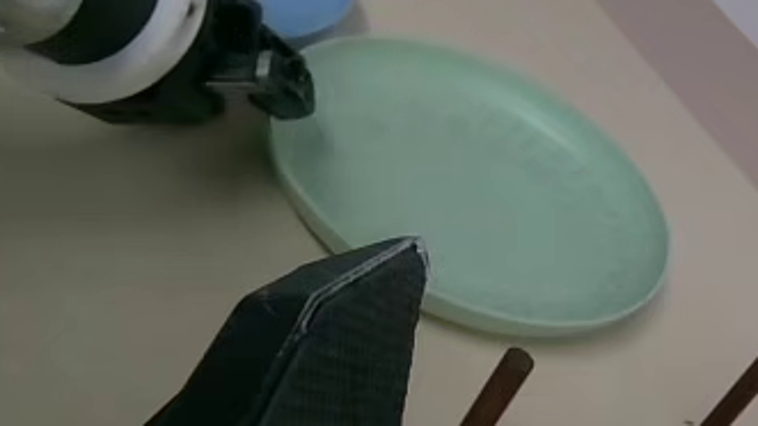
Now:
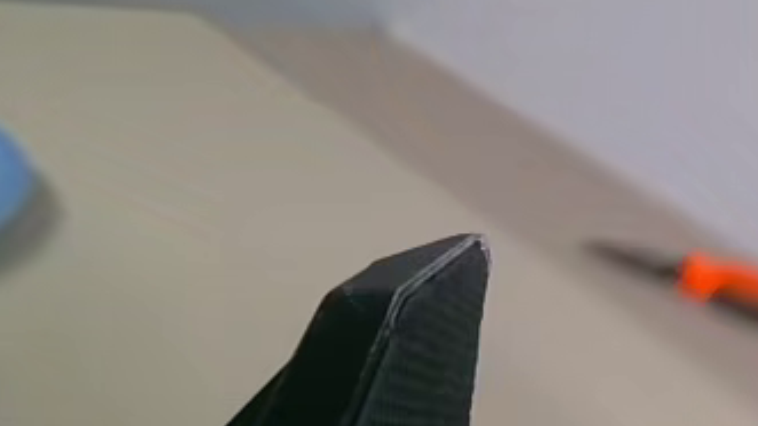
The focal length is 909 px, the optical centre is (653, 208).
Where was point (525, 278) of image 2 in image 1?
[749, 215]
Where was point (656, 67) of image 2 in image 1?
out of view
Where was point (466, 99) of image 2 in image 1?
[723, 31]
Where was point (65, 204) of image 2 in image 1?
[373, 30]
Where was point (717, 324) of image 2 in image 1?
out of view
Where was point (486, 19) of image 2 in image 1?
out of view
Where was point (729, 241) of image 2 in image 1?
out of view
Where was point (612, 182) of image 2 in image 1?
out of view
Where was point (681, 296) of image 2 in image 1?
out of view
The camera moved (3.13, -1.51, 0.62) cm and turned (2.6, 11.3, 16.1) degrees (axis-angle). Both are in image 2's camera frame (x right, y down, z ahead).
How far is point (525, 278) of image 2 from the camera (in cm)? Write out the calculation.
Same point in image 1: (749, 215)
Lens distortion: small
With the camera's turn undone = (749, 215) rotated by (-2.6, -11.3, -16.1) degrees = (575, 254)
Disparity in x = 575 - 525 = 50 px
Pixels from centre = 575 - 653 = -78 px
Depth = (focal length * move right - pixels from centre * move ahead) / disparity = (909 * 3.13 - (-78) * 0.62) / 50 = (2845.17 - (-48.36)) / 50 = 2893.53 / 50 = 57.9 cm
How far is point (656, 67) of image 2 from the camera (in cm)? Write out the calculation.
Same point in image 1: out of view, so can't triangulate
Depth: about 74.4 cm
